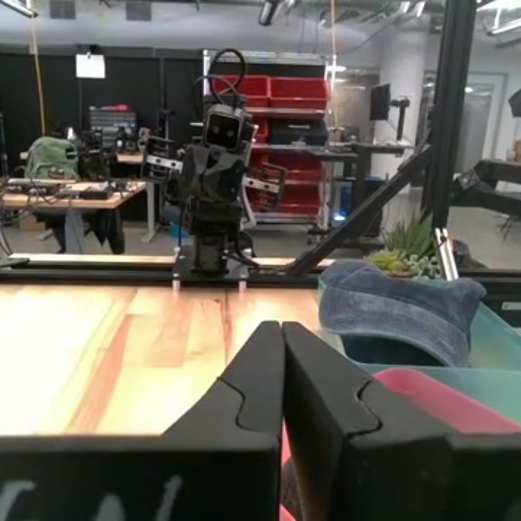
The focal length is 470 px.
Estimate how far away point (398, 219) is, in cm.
74.6
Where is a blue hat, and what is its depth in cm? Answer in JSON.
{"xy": [395, 307], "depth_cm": 47.1}
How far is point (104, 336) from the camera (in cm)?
58.6
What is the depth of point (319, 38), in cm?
485.5
